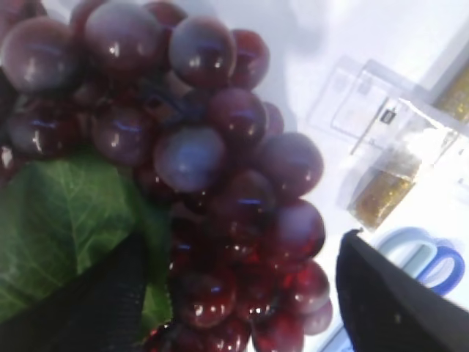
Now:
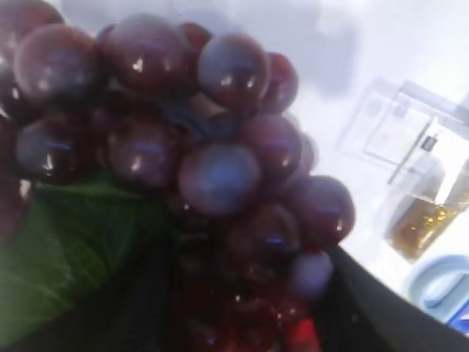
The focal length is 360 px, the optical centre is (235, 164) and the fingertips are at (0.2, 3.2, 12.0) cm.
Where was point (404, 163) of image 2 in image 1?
[364, 135]
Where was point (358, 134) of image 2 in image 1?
[326, 108]
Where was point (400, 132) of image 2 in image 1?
[363, 108]
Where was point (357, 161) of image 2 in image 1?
[325, 134]
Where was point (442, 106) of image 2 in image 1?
[402, 85]
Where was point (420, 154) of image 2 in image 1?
[379, 127]
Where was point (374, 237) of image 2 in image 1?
[339, 209]
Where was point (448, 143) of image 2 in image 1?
[405, 116]
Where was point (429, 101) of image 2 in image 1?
[391, 80]
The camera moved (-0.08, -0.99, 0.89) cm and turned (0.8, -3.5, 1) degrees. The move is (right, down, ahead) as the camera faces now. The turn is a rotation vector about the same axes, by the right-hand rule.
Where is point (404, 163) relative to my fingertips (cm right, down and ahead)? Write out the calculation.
Match in image 1: (364, 135)
Lens distortion: small
Without the rotation = (364, 135) rotated by (-0.8, 3.5, -1) degrees = (389, 137)
Parallax in y = 137 - 163 = -26 px
Pixels from centre = 137 - 164 = -27 px
Depth = (focal length · move down - pixels from centre · move ahead) / parallax = (360 · (-0.99) - (-27) · 0.89) / (-26) = (-356.4 - (-24.03)) / (-26) = -332.37 / (-26) = 12.8 cm
Right of the camera = (x - centre x) · depth / focal length = (404 - 235) · 12.8 / 360 = 6.0 cm
Down from the camera = (y - centre y) · depth / focal length = (163 - 164) · 12.8 / 360 = 0.0 cm
From the fingertips = (right, down, depth) - fingertips = (6.0, 0.0, 12.8) - (0.2, 3.2, 12.0) = (5.8, -3.2, 0.8) cm
Between the fingers? no
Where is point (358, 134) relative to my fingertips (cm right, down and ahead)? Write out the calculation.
Match in image 1: (326, 108)
Lens distortion: small
Without the rotation = (326, 108) rotated by (-0.8, 3.5, -1) degrees = (349, 110)
Parallax in y = 110 - 134 = -24 px
Pixels from centre = 110 - 164 = -54 px
Depth = (focal length · move down - pixels from centre · move ahead) / parallax = (360 · (-0.99) - (-54) · 0.89) / (-24) = (-356.4 - (-48.06)) / (-24) = -308.34 / (-24) = 12.8 cm
Right of the camera = (x - centre x) · depth / focal length = (358 - 235) · 12.8 / 360 = 4.4 cm
Down from the camera = (y - centre y) · depth / focal length = (134 - 164) · 12.8 / 360 = -1.1 cm
From the fingertips = (right, down, depth) - fingertips = (4.4, -1.1, 12.8) - (0.2, 3.2, 12.0) = (4.2, -4.3, 0.8) cm
Between the fingers? no
